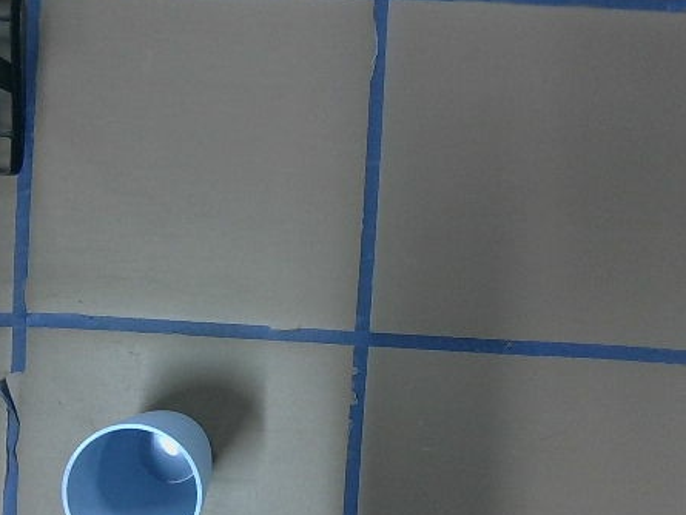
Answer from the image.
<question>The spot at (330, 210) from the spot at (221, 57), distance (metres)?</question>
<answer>0.129 metres</answer>
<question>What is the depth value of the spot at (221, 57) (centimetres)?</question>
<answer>49.6 centimetres</answer>
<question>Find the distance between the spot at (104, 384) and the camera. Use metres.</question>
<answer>0.488 metres</answer>
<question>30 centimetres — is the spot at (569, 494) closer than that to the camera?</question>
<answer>no</answer>
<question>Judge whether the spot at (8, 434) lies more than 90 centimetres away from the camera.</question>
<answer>no</answer>
